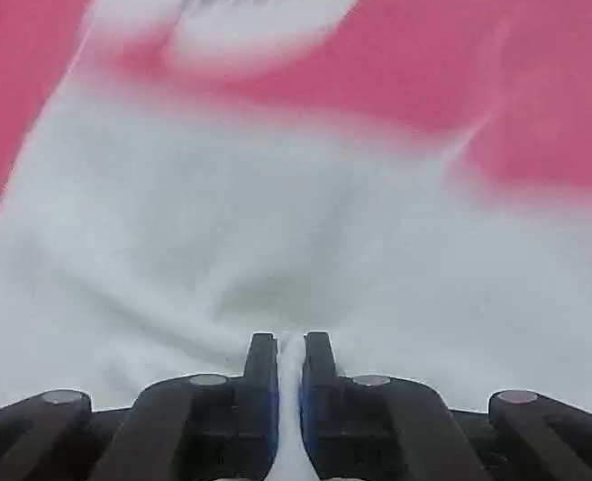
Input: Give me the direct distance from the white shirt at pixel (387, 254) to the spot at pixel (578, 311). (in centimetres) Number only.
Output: 6.1
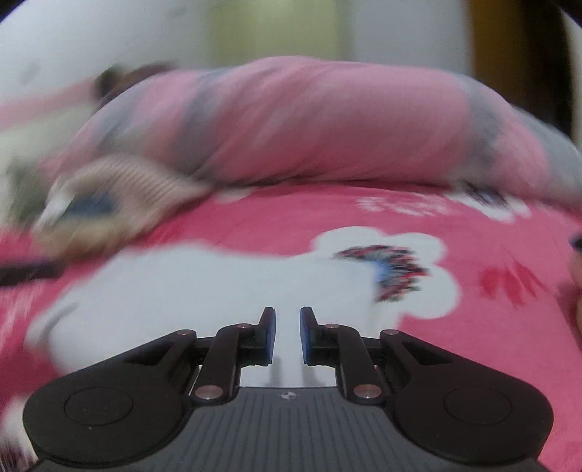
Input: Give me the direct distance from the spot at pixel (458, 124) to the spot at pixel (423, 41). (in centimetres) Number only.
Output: 189.0
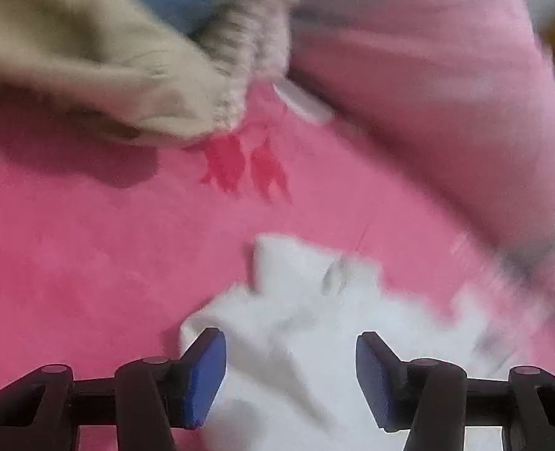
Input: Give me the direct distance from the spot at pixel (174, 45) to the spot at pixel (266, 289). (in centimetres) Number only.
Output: 13.6
